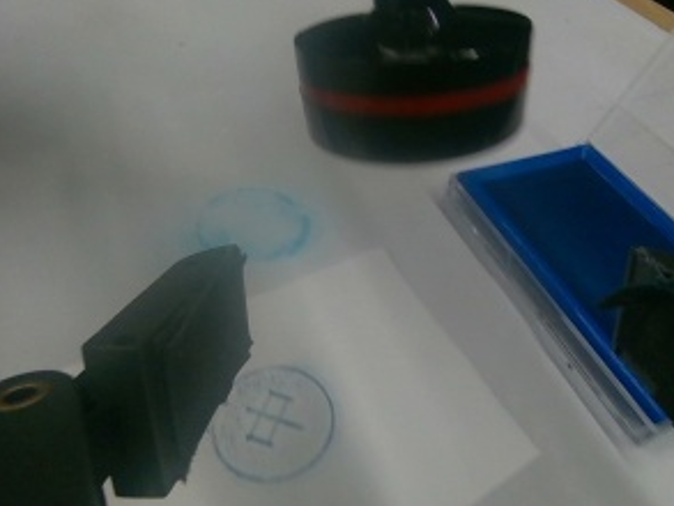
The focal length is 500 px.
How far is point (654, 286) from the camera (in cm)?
8.5
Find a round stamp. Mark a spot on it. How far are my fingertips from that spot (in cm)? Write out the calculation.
Where the fingertips would meet: pixel (432, 289), depth: about 11.2 cm
Round stamp: pixel (272, 426), depth: about 16.4 cm
Ahead = object depth - fingertip depth = 16.4 - 11.2 = 5.2 cm
Right of the fingertips: about -4.8 cm
Down from the fingertips: about 4.8 cm
Total distance = sqrt(ahead^2 + right^2 + down^2) = sqrt(5.2^2 + (-4.8)^2 + 4.8^2) = 8.6 cm
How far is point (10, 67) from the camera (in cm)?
27.6
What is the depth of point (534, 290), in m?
0.205
